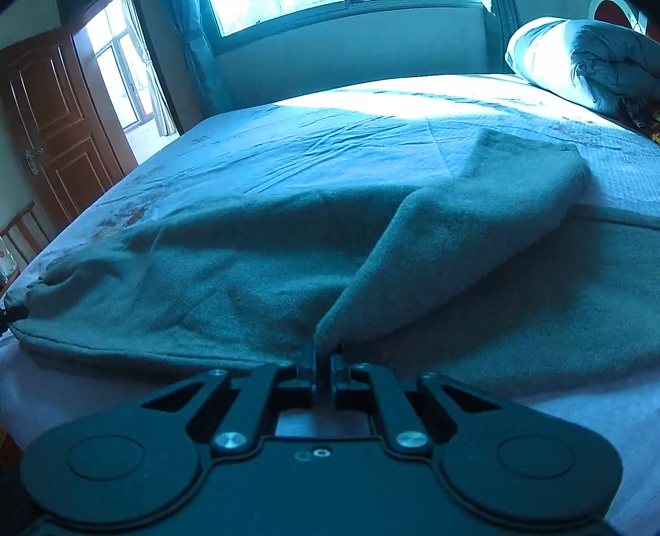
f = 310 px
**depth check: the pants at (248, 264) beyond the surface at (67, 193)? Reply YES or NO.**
NO.

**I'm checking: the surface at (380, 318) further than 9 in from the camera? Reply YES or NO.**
NO.

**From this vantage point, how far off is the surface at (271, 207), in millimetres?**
253 mm.

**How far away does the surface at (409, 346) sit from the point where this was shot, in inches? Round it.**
5 in.

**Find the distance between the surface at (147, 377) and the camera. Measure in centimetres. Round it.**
16 cm.

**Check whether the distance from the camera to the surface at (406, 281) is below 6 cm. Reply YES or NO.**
NO.

